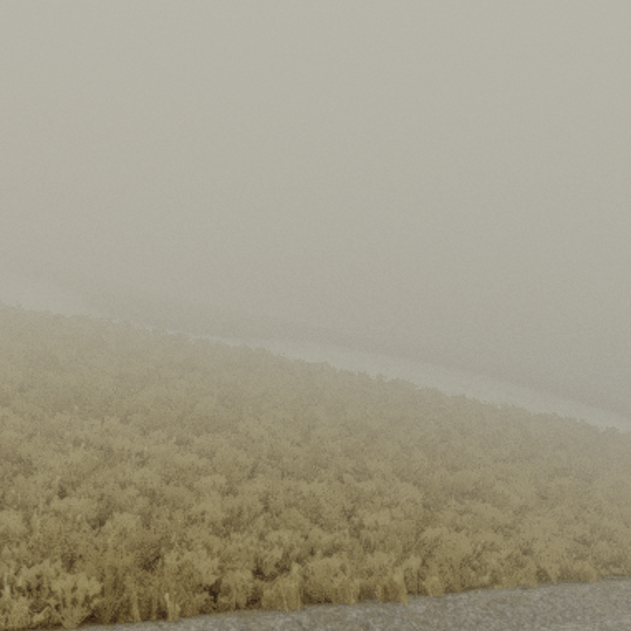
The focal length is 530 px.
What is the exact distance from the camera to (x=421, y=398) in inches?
956

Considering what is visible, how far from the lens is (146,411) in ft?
42.4

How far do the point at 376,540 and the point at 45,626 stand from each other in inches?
189

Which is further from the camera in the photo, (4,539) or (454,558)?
(454,558)

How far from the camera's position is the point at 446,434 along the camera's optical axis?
1690cm

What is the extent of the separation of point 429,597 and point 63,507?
199 inches

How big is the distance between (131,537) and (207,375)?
12488mm

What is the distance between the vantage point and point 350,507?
911cm

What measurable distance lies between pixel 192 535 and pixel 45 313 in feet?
73.3

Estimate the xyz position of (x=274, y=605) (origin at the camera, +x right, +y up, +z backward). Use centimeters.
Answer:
(-48, -334, -565)

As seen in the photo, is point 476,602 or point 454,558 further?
point 454,558

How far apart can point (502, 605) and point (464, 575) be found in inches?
37.7

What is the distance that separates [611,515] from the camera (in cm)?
1145

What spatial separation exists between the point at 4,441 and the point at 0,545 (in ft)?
9.05

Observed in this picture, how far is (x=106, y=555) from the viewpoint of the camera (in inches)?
214

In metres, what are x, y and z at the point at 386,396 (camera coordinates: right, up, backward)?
(2.99, -3.49, -21.60)

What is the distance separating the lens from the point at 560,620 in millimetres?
6124

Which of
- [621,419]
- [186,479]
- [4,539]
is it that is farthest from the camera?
[621,419]

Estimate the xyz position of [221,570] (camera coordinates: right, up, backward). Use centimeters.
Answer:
(-121, -329, -643)

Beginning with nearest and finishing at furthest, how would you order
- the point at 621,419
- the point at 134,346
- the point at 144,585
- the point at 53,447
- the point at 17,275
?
the point at 144,585 < the point at 53,447 < the point at 134,346 < the point at 621,419 < the point at 17,275

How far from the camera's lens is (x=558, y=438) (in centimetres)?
2019

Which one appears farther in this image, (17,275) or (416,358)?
(416,358)
